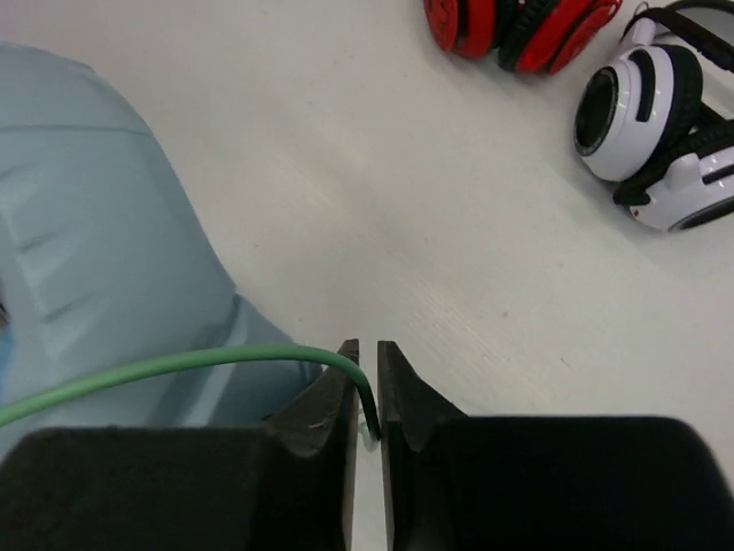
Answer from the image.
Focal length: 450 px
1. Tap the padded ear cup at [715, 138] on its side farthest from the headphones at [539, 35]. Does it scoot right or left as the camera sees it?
Left
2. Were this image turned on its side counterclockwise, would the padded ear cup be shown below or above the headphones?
Above
